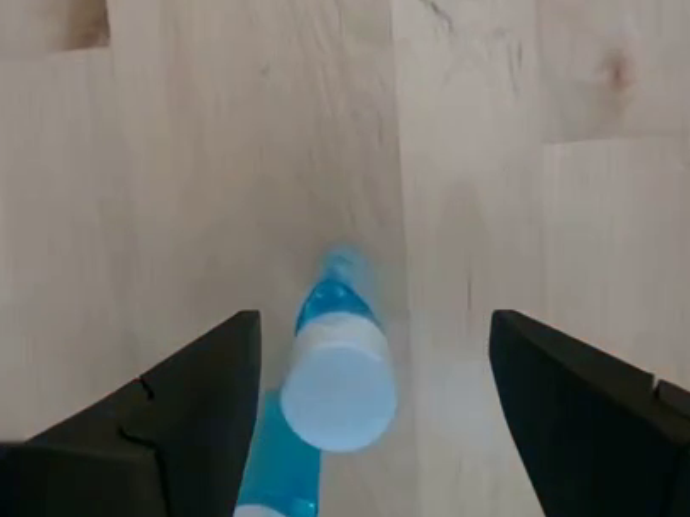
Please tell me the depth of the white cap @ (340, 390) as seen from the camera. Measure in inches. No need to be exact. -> That's 4 in.
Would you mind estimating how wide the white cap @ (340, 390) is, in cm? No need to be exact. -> The white cap @ (340, 390): about 2 cm.
